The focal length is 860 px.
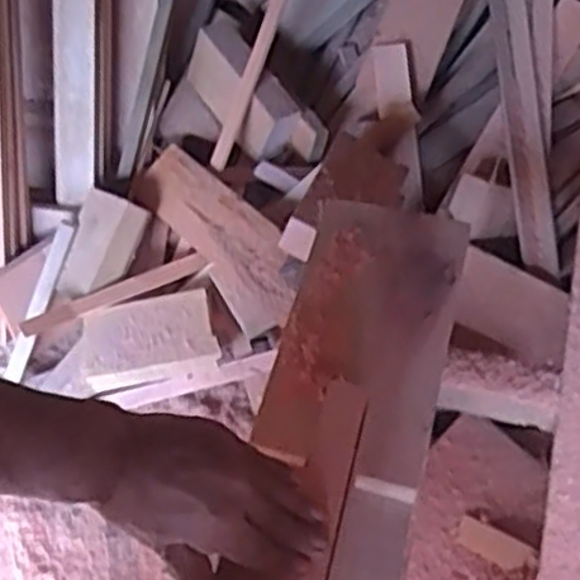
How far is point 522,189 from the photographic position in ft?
4.387

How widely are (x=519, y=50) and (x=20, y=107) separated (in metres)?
0.839

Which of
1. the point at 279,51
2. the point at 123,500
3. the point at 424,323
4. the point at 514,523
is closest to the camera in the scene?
the point at 123,500

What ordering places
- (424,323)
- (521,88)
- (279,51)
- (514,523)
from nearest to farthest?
(424,323)
(514,523)
(521,88)
(279,51)

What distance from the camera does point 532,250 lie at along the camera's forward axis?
132.5cm

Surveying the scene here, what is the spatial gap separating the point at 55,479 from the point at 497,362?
0.548 m

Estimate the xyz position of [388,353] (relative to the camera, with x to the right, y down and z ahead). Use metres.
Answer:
(0.084, 0.056, 0.760)

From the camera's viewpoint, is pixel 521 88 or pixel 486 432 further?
pixel 521 88

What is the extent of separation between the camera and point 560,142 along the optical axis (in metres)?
1.390

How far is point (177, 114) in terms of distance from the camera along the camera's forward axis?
1533mm

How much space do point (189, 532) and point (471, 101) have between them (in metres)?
1.157

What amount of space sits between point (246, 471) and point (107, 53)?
1071mm

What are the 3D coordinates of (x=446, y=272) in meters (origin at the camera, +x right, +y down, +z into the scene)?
(0.142, -0.015, 0.814)

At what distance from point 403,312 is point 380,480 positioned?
16.6 centimetres

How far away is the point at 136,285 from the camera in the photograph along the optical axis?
1382 millimetres

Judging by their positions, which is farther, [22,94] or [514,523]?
[22,94]

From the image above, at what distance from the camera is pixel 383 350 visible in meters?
0.764

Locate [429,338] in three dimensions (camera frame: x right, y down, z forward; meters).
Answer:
(0.121, 0.043, 0.769)

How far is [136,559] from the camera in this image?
1.303 meters

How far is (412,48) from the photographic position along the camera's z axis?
1.491 metres

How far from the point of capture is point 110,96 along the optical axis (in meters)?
1.450

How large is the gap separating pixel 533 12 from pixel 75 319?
88.3cm

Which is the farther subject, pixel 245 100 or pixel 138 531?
pixel 245 100
